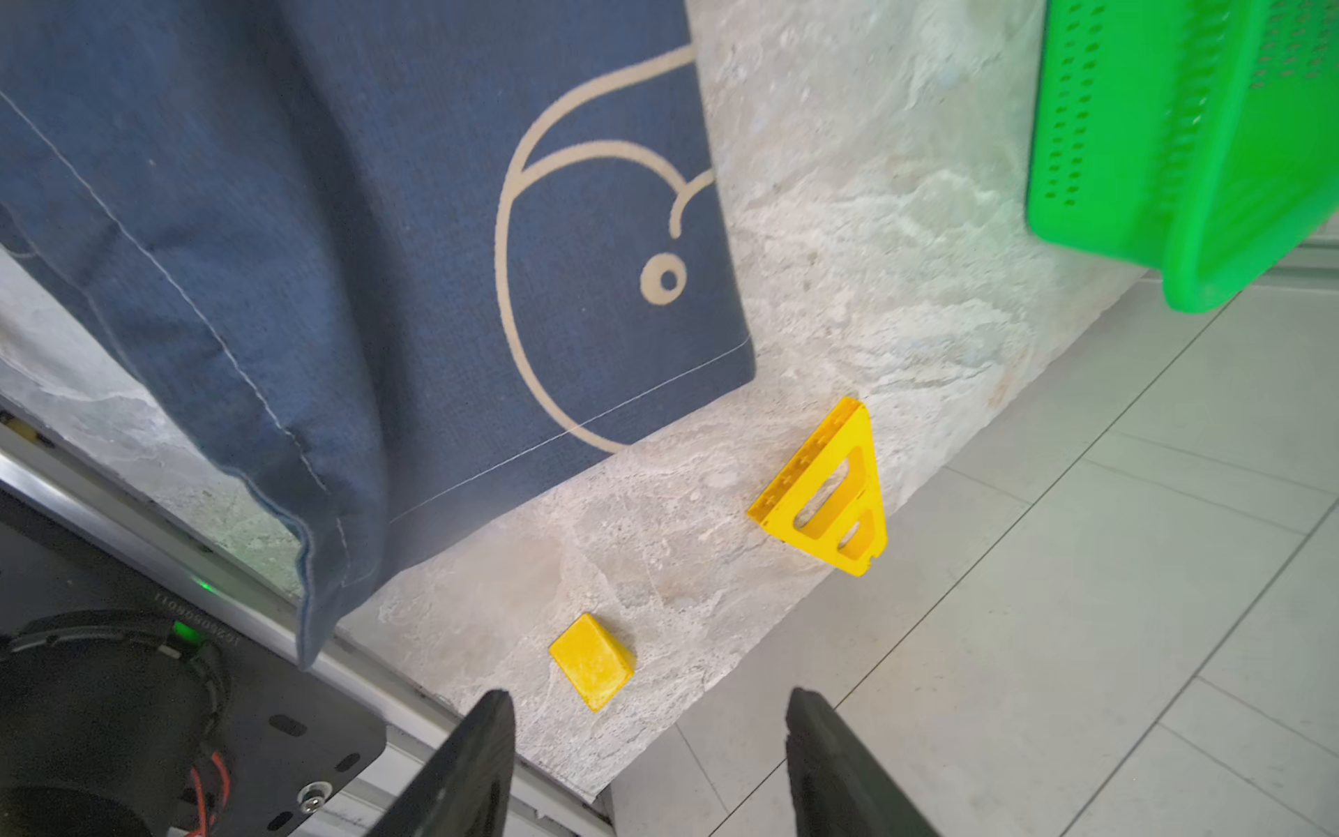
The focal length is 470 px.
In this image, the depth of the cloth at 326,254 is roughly 13.7 centimeters.
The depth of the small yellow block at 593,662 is 26.4 centimeters.
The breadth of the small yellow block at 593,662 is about 4.4 centimeters.
